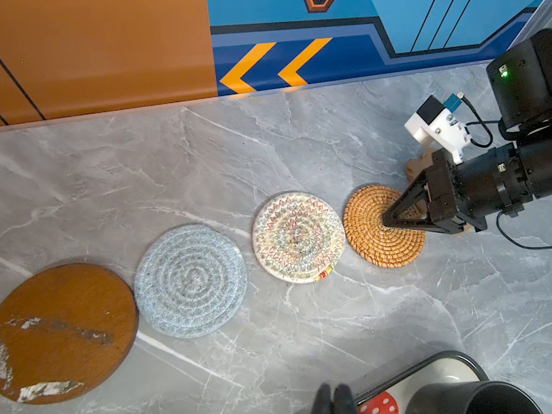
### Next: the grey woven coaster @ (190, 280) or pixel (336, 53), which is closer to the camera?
The grey woven coaster @ (190, 280)

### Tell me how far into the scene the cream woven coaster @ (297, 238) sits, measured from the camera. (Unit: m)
Approx. 0.361 meters

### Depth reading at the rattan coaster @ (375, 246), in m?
Approx. 0.362 meters

